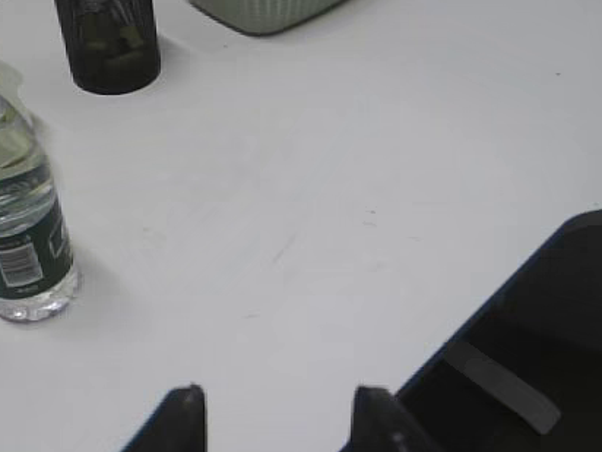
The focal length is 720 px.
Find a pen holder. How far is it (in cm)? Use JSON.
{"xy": [103, 2], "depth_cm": 55.3}
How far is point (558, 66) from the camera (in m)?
0.622
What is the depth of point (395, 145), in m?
0.553
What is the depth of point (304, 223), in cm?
49.7
